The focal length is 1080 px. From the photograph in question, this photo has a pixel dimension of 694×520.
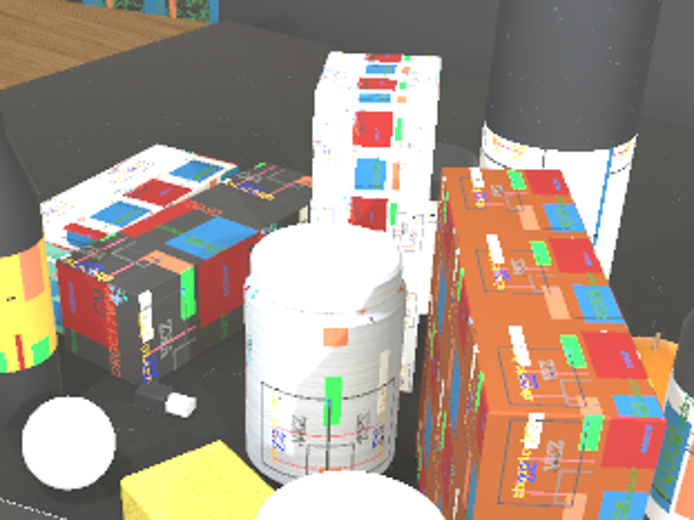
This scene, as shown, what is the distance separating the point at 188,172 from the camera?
89.8 centimetres

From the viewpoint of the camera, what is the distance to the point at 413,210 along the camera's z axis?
63.2 centimetres

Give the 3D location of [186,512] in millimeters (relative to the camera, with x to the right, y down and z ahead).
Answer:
(-79, 124, 519)

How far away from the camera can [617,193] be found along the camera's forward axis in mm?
665

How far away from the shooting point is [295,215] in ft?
2.50

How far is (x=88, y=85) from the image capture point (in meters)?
1.21

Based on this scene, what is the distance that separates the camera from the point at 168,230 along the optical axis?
2.383 ft

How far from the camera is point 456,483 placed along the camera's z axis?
442mm

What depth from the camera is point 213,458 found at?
55.8 cm

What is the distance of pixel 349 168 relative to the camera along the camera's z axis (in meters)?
0.62
